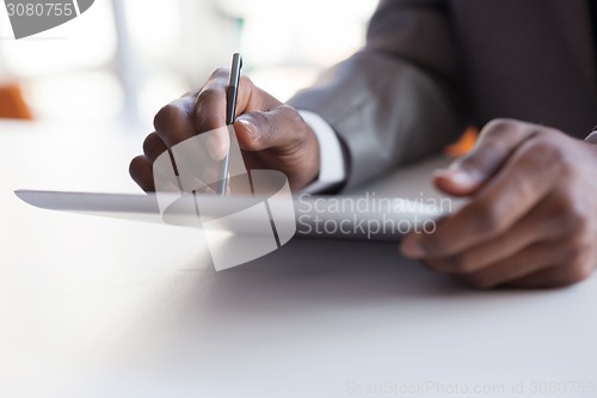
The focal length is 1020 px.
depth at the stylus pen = 819mm
